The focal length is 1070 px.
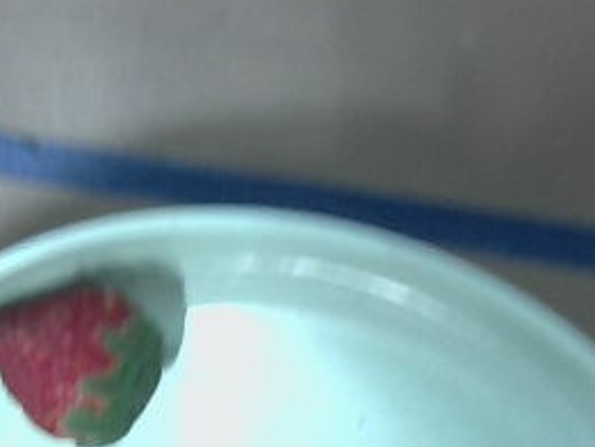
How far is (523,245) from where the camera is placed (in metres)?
0.207

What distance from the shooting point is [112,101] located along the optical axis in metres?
0.210

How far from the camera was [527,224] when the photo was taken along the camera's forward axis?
0.673 ft

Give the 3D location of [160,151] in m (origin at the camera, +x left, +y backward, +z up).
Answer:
(0.027, -0.212, 0.014)

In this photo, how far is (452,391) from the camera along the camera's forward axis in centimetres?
20.9

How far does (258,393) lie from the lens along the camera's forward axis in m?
0.219

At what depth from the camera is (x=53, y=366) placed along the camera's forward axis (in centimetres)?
19.8

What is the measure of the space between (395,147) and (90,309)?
2.59 inches

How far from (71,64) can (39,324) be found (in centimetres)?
5.1

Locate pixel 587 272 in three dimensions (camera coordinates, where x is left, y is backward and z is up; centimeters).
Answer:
(-5.6, -20.7, -1.0)

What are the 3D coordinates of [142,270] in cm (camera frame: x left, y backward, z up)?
(3.0, -20.4, -0.9)

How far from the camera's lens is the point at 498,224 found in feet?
0.676

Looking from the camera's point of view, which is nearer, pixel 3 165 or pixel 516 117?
pixel 516 117

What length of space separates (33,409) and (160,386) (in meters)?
0.029

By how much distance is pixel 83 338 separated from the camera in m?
0.199

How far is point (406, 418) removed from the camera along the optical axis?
21.5cm

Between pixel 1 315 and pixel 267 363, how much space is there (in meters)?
0.053

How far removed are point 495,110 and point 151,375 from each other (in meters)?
0.083
